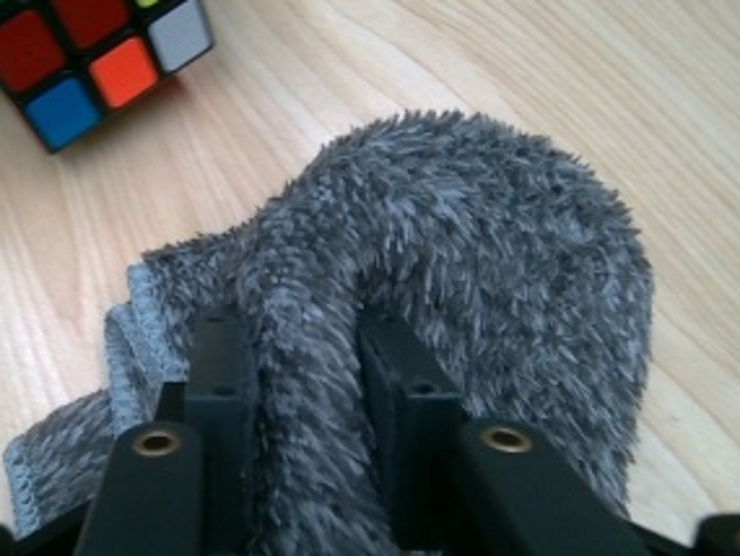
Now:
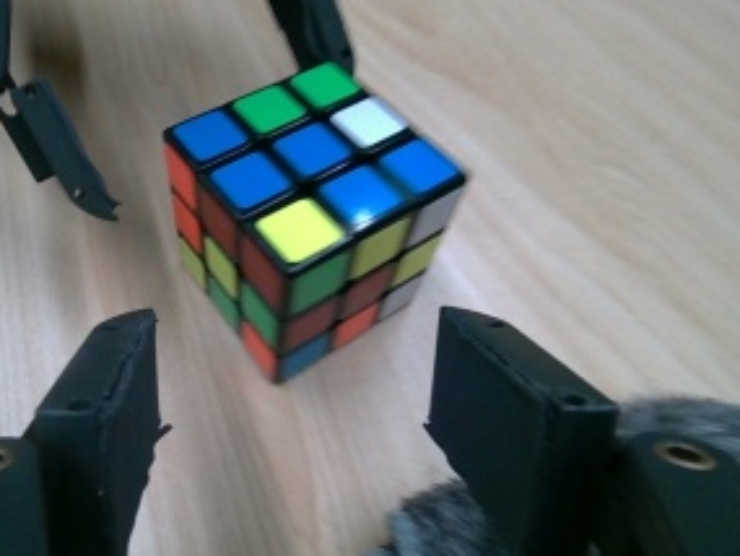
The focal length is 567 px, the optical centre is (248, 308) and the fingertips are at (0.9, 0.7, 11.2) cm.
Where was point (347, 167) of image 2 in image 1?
out of view
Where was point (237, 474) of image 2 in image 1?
[2, 269]
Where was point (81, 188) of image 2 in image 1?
out of view
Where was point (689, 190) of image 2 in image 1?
out of view
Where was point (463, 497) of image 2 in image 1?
[204, 247]
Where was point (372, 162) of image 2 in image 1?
out of view
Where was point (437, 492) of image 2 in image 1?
[180, 243]
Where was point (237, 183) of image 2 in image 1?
out of view
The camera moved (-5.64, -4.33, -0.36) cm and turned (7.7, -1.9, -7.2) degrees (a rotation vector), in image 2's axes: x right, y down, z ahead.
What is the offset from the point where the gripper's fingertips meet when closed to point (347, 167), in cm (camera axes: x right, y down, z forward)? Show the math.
In image 1: out of view, so can't triangulate
Depth ≈ 13.8 cm
Right of the camera = (x − centre x) × depth / focal length = (347 − 248) × 13.8 / 567 = 2.4 cm
Down from the camera = (y − centre y) × depth / focal length = (167 − 308) × 13.8 / 567 = -3.4 cm
Offset = (right, down, depth) − fingertips = (2.4, -3.4, 13.8) − (0.9, 0.7, 11.2) = (1.5, -4.1, 2.6) cm
Is that point where the fingertips would close? no
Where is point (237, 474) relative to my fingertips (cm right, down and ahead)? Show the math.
In image 1: (2, 269)
Lens distortion: small
With the camera's turn undone = (2, 269) rotated by (-7.7, 1.9, 7.2) degrees = (27, 316)
Parallax in x = 27 − 237 = -210 px
Pixels from centre = 27 − 248 = -221 px
Depth = (focal length × move right − pixels from centre × move ahead) / parallax = (567 × (-5.64) − (-221) × (-0.36)) / (-210) = (-3197.88 − 79.56) / (-210) = -3277.44 / (-210) = 15.6 cm
Right of the camera = (x − centre x) × depth / focal length = (237 − 248) × 15.6 / 567 = -0.3 cm
Down from the camera = (y − centre y) × depth / focal length = (474 − 308) × 15.6 / 567 = 4.6 cm
Offset = (right, down, depth) − fingertips = (-0.3, 4.6, 15.6) − (0.9, 0.7, 11.2) = (-1.2, 3.9, 4.4) cm
Is that point where the fingertips would close? no
